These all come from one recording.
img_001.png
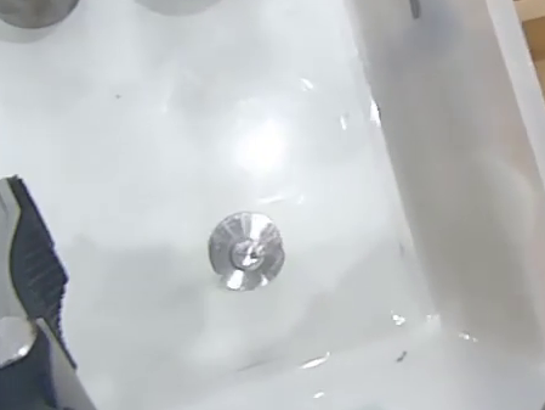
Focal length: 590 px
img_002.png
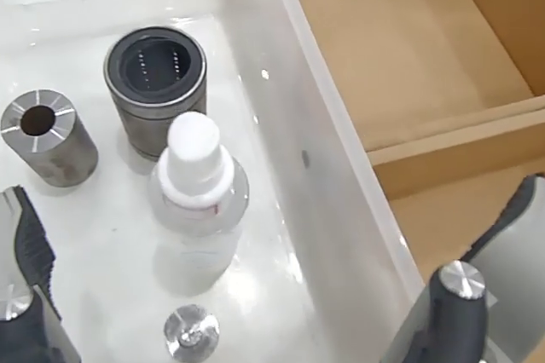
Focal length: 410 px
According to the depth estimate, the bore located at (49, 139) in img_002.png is eight inches from the camera.
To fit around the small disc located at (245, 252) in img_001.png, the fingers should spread one inch.
